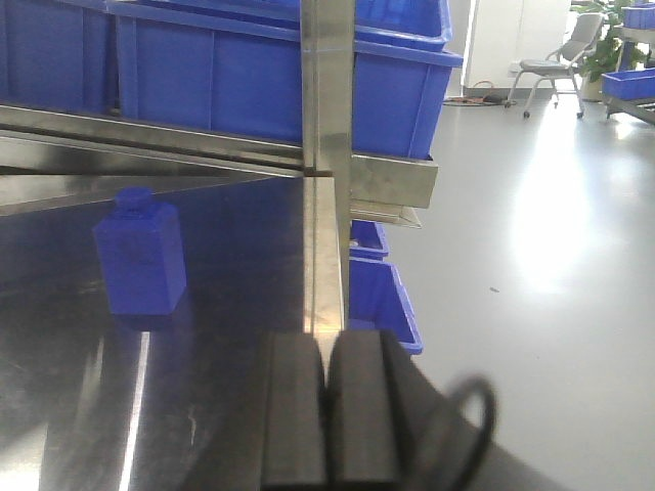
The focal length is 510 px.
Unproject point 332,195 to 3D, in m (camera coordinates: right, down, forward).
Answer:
(0.007, -0.038, 0.587)

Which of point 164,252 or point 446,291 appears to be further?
point 446,291

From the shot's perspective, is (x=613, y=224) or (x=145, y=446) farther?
(x=613, y=224)

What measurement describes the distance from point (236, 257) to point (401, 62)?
1.226 ft

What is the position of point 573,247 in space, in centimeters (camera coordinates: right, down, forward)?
(99.8, 7.5, 205.4)

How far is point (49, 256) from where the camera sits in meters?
0.446

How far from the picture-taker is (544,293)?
69.00 inches

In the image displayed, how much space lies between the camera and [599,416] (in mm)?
1255

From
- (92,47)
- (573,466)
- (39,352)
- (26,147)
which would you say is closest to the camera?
(39,352)

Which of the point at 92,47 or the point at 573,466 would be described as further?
the point at 573,466

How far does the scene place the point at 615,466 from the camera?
1.128 meters

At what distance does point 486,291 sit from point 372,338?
1753mm

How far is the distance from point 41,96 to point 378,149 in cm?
49.1

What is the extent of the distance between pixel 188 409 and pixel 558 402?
126.9 centimetres

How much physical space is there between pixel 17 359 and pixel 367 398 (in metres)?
0.306

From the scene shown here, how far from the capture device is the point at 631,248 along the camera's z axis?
2037 millimetres

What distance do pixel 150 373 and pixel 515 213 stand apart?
2.287 meters

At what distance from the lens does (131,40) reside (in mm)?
656

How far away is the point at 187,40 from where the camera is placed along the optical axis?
0.657 m

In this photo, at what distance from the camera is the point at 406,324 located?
1047 millimetres

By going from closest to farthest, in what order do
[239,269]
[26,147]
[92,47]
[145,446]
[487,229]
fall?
[145,446] → [239,269] → [26,147] → [92,47] → [487,229]

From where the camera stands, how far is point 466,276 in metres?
1.860

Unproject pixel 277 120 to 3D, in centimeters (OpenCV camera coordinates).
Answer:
(-6.7, -15.1, 70.1)
